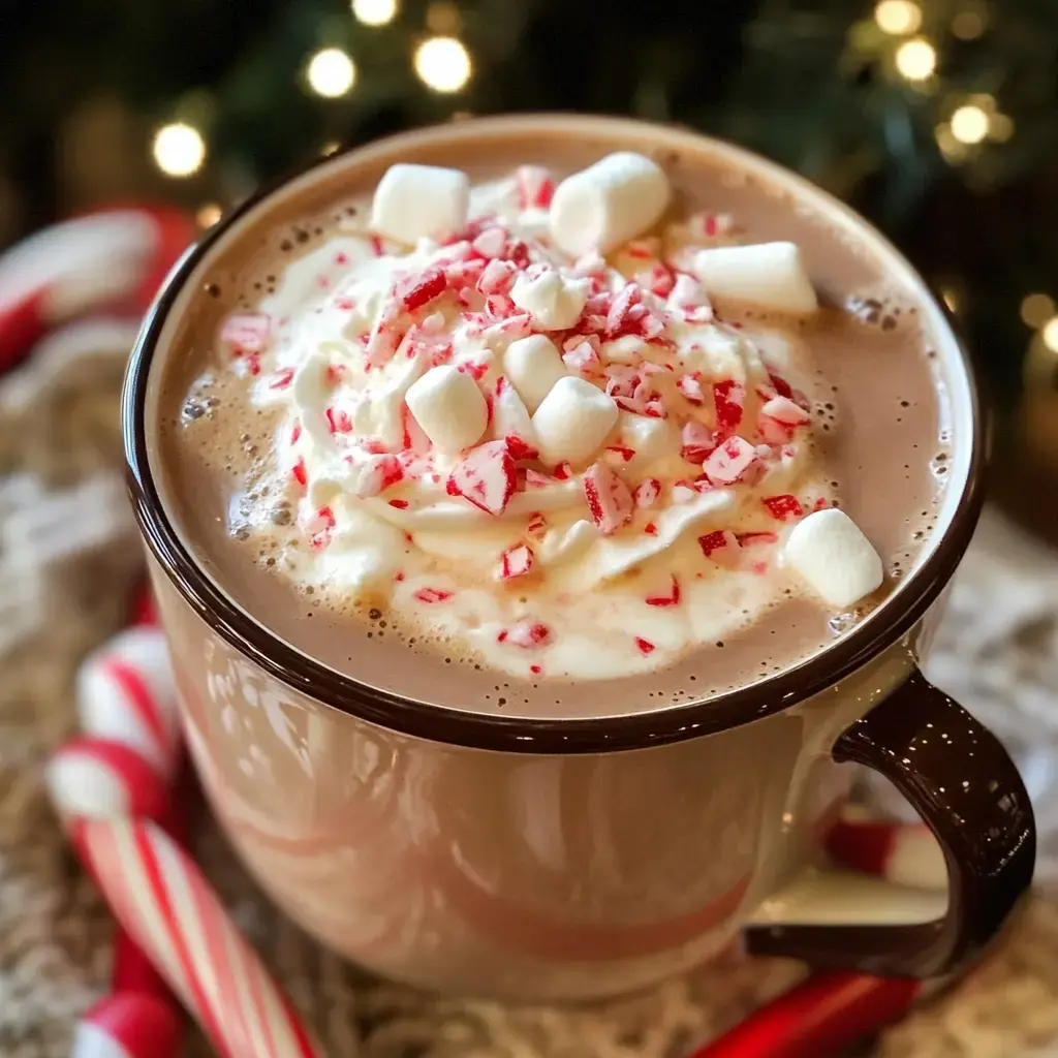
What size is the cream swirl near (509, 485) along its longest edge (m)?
0.066 meters, roughly.

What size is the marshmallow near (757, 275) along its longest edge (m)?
0.015 meters, roughly.

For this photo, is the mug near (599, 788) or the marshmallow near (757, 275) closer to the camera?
Looks like the mug.

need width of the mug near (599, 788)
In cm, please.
I'd estimate 9.5 centimeters.

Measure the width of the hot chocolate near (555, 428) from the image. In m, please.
The hot chocolate near (555, 428): about 0.088 meters.

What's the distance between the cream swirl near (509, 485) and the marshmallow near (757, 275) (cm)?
Roughly 4.7 centimeters in a straight line.

